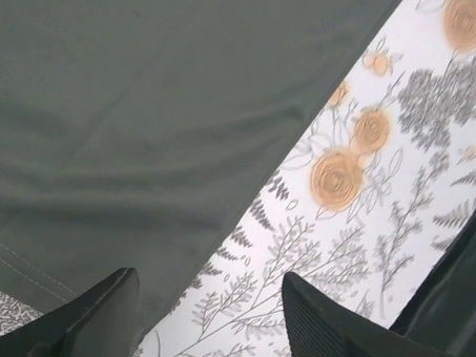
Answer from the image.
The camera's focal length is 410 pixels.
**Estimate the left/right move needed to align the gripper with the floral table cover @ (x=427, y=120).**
Approximately 152 millimetres to the right.

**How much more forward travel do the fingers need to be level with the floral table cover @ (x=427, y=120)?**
Approx. 161 millimetres.

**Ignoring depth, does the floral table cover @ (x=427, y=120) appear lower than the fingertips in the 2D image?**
No.

